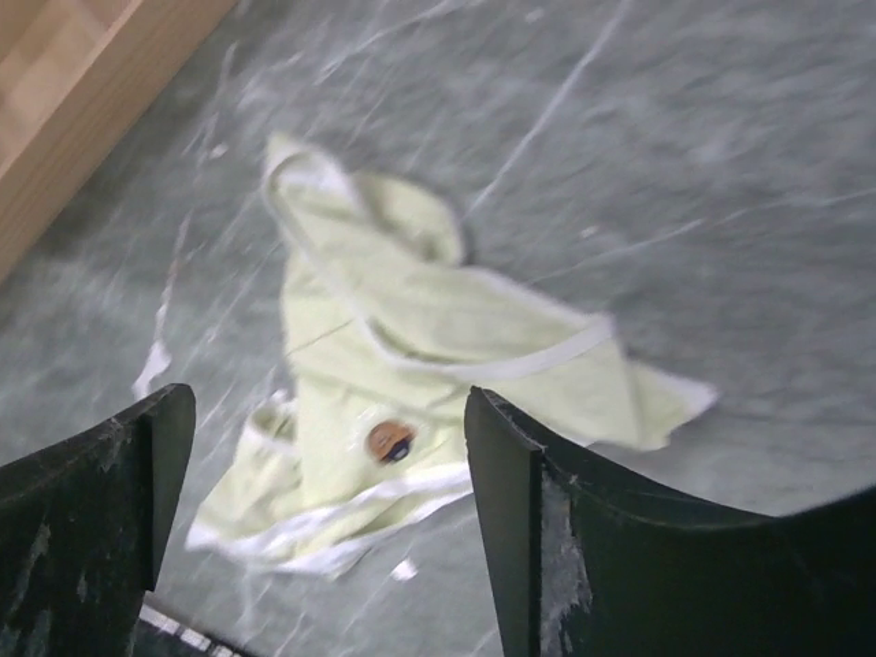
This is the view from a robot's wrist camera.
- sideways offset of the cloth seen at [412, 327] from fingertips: right by 1.3 inches
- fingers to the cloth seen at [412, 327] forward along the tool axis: 4.0 inches
